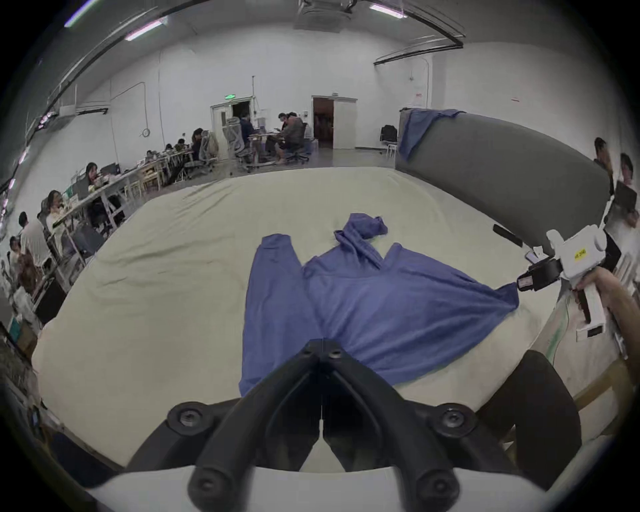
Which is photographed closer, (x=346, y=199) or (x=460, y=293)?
(x=460, y=293)

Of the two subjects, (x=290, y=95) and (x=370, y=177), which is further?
(x=290, y=95)

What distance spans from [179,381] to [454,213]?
1.04 meters

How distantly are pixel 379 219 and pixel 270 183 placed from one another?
0.71 meters

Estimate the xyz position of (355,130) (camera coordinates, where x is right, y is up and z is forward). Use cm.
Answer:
(136.0, 491.0, 626.3)

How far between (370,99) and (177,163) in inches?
274.29

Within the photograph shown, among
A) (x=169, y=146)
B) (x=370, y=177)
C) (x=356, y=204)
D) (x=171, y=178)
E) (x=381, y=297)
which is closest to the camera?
(x=381, y=297)

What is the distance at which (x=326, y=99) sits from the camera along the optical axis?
5361 millimetres

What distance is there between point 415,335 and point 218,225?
66.0 cm

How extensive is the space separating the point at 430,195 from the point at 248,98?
6.98m

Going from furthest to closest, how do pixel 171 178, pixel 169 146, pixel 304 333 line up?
1. pixel 169 146
2. pixel 171 178
3. pixel 304 333

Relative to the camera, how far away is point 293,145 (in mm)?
3851

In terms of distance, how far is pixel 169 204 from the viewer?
84.9 centimetres

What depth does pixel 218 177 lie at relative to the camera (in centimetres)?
348.6

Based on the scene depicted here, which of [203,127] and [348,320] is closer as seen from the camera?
[348,320]

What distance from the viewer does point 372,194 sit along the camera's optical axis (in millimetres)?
832

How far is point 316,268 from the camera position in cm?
42.1

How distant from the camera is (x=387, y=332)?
29.0cm

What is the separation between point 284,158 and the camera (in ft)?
13.16

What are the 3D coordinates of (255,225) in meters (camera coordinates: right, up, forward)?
(-0.213, 0.100, 0.592)

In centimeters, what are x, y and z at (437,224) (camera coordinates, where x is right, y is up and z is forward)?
(43.0, 11.9, 60.8)

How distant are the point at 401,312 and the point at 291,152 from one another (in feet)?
15.14

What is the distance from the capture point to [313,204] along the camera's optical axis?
0.72 metres
